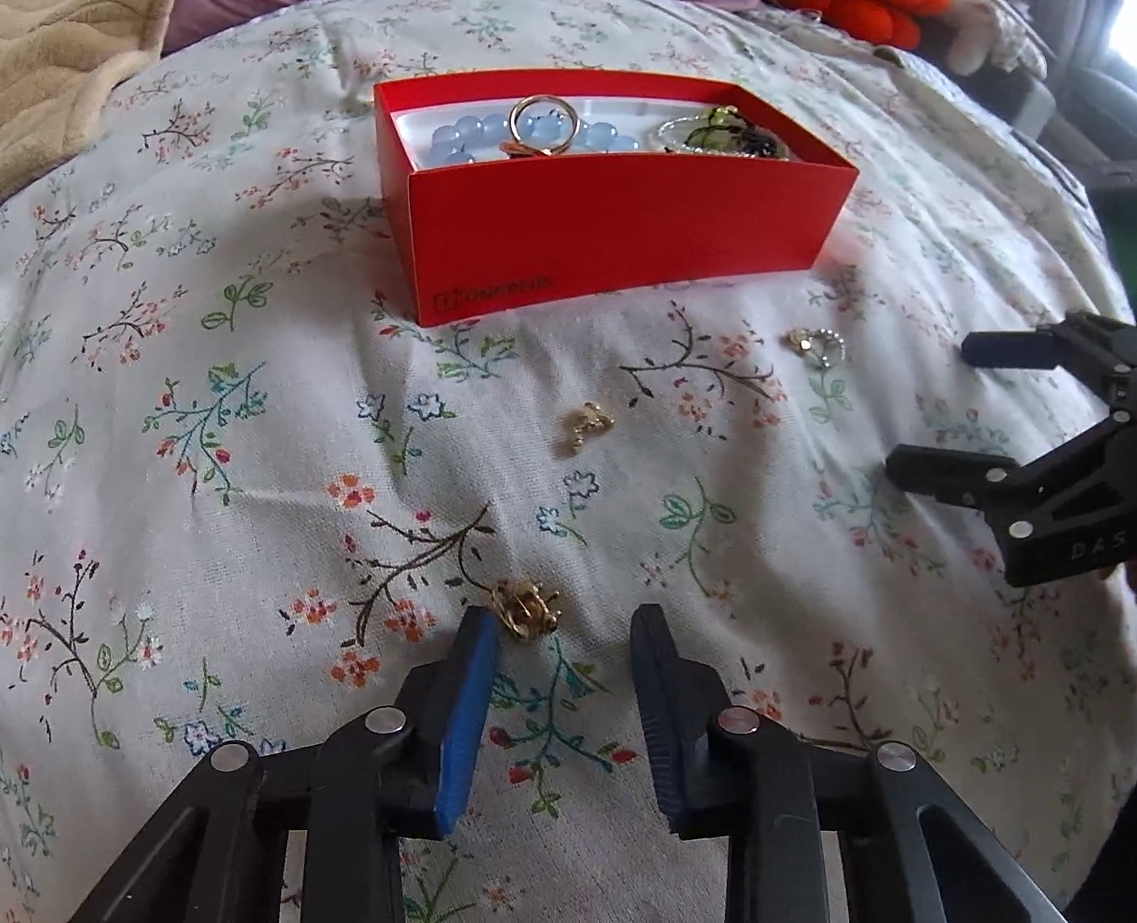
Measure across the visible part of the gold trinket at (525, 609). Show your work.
Physical size ≈ 1.4 cm
Edges: (525, 581), (525, 640)
Size in the image = 640 − 581 = 59 px
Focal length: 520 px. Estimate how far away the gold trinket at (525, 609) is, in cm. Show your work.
Depth = focal length × physical size ÷ size in the image = 520 × 1.4 ÷ 59 = 12.3 cm
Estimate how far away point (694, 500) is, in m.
0.143
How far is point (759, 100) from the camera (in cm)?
19.4
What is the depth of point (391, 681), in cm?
10.5
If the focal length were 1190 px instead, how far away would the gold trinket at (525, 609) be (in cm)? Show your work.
Depth = focal length × physical size ÷ size in the image = 1190 × 1.4 ÷ 59 = 28.2 cm
